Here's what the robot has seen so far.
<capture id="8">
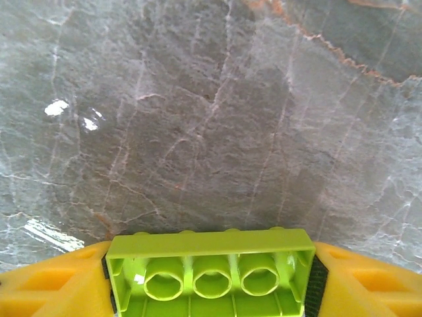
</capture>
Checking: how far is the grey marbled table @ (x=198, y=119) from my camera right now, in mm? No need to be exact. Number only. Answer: 76
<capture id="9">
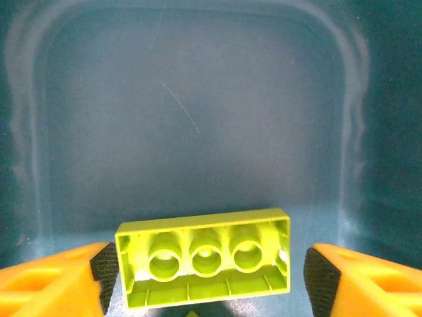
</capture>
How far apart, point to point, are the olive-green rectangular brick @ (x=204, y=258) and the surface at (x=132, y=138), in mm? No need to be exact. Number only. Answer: 55
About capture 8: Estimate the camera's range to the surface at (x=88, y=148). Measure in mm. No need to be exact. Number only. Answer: 78
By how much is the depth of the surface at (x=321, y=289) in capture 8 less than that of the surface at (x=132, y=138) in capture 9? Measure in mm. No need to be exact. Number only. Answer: 22
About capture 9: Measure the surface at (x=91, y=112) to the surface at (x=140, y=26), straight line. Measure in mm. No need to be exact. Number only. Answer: 37
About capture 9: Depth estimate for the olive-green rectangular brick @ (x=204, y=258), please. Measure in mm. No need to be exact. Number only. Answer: 102
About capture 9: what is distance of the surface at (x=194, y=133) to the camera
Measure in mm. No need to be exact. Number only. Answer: 102
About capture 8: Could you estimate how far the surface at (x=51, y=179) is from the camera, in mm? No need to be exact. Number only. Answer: 81
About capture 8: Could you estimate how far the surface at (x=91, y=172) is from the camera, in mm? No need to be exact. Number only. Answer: 81
